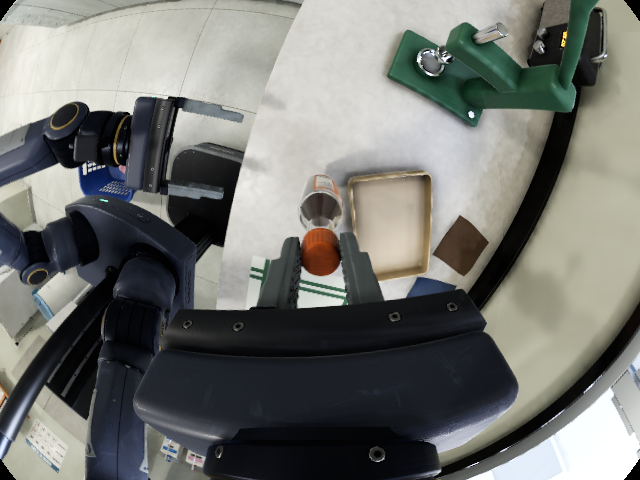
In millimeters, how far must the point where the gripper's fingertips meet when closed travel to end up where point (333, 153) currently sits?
241

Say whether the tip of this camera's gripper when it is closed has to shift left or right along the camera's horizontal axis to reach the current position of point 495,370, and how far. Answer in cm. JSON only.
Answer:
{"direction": "right", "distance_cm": 4.5}

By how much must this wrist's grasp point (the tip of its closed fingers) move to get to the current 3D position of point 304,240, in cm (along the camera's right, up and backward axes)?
(-1.1, 0.5, 0.4)

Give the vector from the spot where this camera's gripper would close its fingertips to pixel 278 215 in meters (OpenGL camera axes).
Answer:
(-0.073, 0.048, -0.240)

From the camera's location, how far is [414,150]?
1.148 feet

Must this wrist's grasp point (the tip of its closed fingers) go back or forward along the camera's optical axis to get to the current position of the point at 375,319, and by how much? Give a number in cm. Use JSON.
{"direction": "back", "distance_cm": 9.6}

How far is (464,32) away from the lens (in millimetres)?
140

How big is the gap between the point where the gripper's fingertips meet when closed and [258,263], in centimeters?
31.1

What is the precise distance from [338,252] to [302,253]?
0.075ft

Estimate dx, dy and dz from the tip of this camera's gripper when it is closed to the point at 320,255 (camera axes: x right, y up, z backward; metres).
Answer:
(0.000, -0.005, 0.015)

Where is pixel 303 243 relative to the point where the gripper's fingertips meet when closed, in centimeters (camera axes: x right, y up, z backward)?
(-1.1, 0.3, 0.6)

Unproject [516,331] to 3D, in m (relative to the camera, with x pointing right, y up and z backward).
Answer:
(0.391, -0.182, -0.323)

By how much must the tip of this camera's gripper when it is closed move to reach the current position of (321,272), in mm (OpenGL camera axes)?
(1, -17, 9)

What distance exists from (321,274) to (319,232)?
0.028 metres

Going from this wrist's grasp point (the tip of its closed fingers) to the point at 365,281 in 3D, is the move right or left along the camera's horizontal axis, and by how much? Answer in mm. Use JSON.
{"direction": "right", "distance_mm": 21}

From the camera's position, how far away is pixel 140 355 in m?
0.260

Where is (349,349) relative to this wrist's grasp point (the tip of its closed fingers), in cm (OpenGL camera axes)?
(0.8, -2.5, 10.5)

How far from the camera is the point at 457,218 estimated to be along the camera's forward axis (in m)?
0.400

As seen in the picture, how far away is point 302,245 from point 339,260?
0.088ft

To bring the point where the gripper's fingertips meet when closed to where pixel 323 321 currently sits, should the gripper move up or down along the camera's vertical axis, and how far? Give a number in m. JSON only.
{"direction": "down", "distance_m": 0.020}
